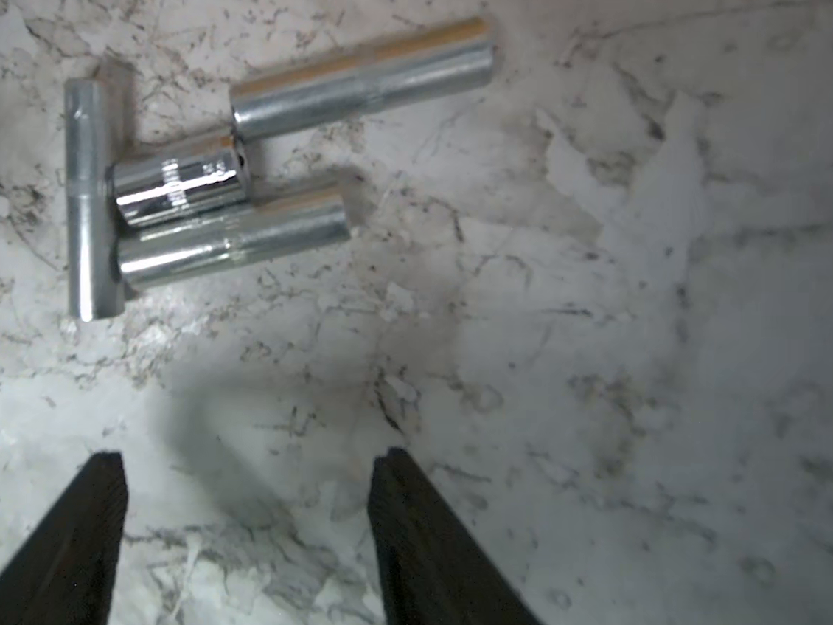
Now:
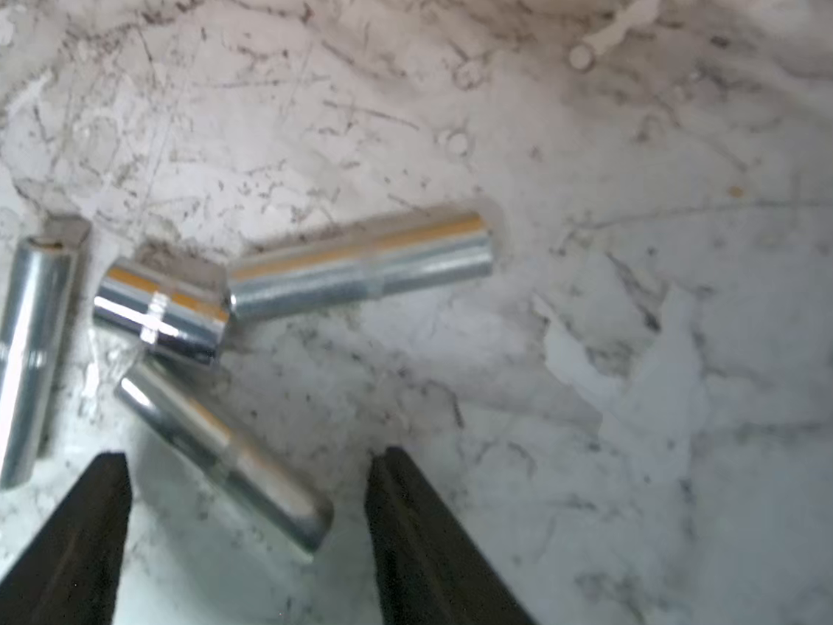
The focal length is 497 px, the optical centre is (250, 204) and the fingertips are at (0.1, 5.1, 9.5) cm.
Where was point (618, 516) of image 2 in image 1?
[613, 320]
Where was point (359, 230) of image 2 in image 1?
[362, 47]
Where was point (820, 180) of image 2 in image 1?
out of view
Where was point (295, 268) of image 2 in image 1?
[297, 81]
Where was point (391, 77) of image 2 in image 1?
out of view
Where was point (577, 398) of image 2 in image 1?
[577, 209]
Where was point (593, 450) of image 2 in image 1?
[590, 259]
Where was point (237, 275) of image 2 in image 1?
[241, 91]
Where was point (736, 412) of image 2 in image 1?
[737, 217]
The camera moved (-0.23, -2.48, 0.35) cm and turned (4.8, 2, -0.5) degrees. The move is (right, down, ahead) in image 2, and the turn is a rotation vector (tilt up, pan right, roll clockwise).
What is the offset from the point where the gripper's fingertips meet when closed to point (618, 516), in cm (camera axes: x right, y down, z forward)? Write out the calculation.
Match in image 1: (613, 320)
Lens distortion: small
Without the rotation = (613, 320) rotated by (-4.8, -2, 0.5) degrees = (594, 365)
Parallax in y = 365 - 516 = -151 px
Pixels from centre = 365 - 204 = 161 px
Depth = (focal length * move down - pixels from centre * move ahead) / parallax = (497 * (-2.48) - 161 * 0.35) / (-151) = (-1232.56 - 56.35) / (-151) = -1288.91 / (-151) = 8.5 cm
Right of the camera: about 6.4 cm
Down from the camera: about 5.0 cm
From the fingertips = (right, down, depth) - fingertips = (6.4, 5.0, 8.5) - (0.1, 5.1, 9.5) = (6.3, -0.1, -1.0) cm
Between the fingers? no
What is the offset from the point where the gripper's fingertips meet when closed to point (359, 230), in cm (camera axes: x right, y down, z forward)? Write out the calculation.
Match in image 1: (362, 47)
Lens distortion: small, but non-square pixels can throw off triangulation
Depth by eye: about 10.0 cm
Right of the camera = (x - centre x) * depth / focal length = (359 - 250) * 10.0 / 497 = 2.2 cm
Down from the camera = (y - centre y) * depth / focal length = (230 - 204) * 10.0 / 497 = 0.5 cm
From the fingertips = (right, down, depth) - fingertips = (2.2, 0.5, 10.0) - (0.1, 5.1, 9.5) = (2.1, -4.6, 0.5) cm
Between the fingers? no
